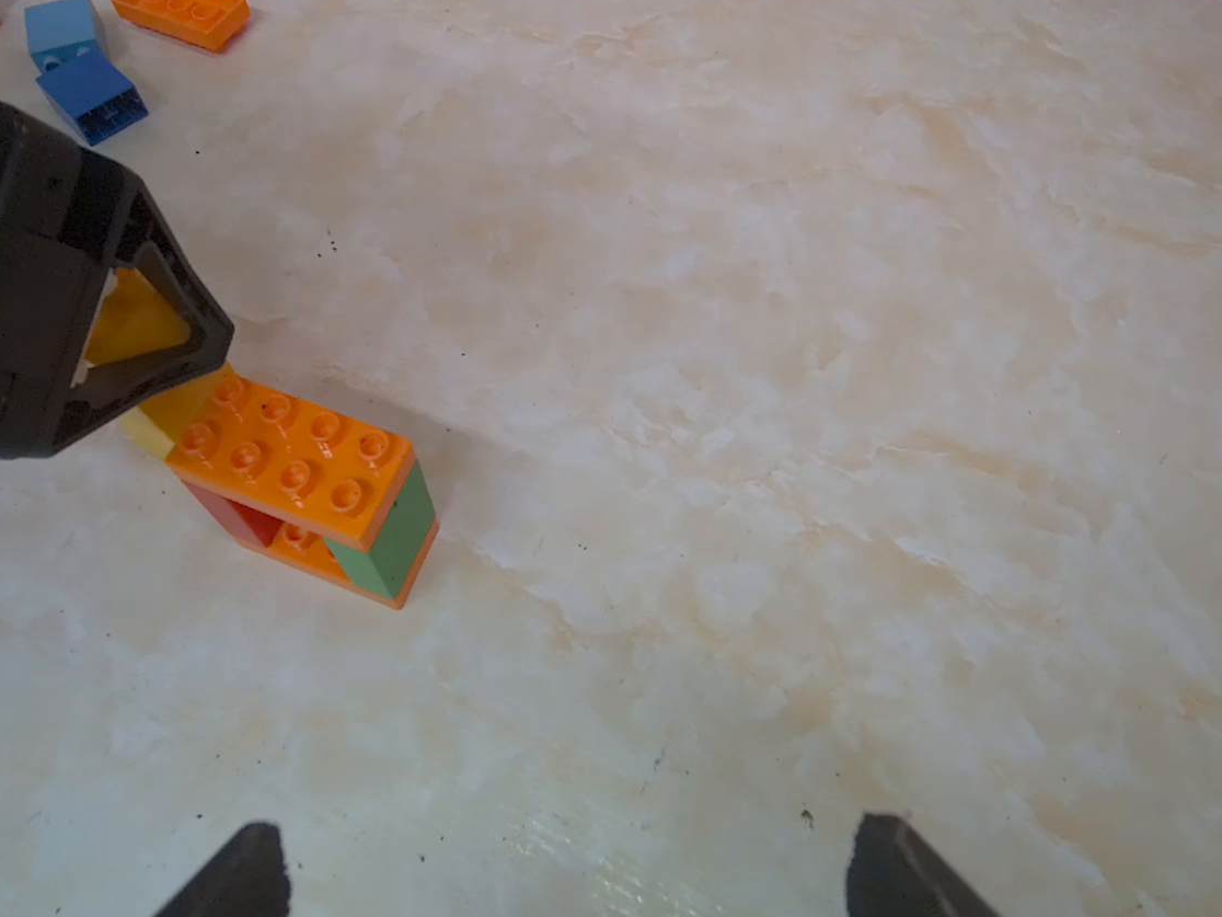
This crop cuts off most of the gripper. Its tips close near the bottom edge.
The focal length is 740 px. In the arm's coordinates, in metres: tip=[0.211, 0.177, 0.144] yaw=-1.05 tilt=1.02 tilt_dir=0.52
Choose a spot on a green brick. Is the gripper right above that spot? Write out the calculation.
Green brick: pixel (377, 571)
Where the gripper would land: (565, 902)
Gap right in the picture ≈ -0.057 m
Gap up in the picture ≈ 0.079 m
Picture right, in the arm's axes = (cos(yaw), sin(yaw)) = (cos(-1.05), sin(-1.05)) = (0.498, -0.867)
Picture up, in the arm's axes = (-sin(yaw), cos(yaw)) = (0.867, 0.498)
Move = gap right × picture right + gap up × picture up = -0.057 × (0.498, -0.867) + 0.079 × (0.867, 0.498) = (0.040, 0.089) m
New position = tip + move = (0.211, 0.177) + (0.040, 0.089) = (0.251, 0.266) m
Distance to move = √(0.040² + 0.089²) = 0.098 m
Lined up (within 0.02 m)? 0.098 ≥ 0.02, so no
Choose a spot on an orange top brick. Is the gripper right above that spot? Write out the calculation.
Orange top brick: pixel (267, 448)
Where the gripper would land: (565, 902)
Gap right in the picture ≈ -0.087 m
Gap up in the picture ≈ 0.103 m
Picture right, in the arm's axes = (cos(yaw), sin(yaw)) = (cos(-1.05), sin(-1.05)) = (0.498, -0.867)
Picture up, in the arm's axes = (-sin(yaw), cos(yaw)) = (0.867, 0.498)
Move = gap right × picture right + gap up × picture up = -0.087 × (0.498, -0.867) + 0.103 × (0.867, 0.498) = (0.046, 0.127) m
New position = tip + move = (0.211, 0.177) + (0.046, 0.127) = (0.257, 0.304) m
Distance to move = √(0.046² + 0.127²) = 0.135 m
Lined up (within 0.02 m)? 0.135 ≥ 0.02, so no
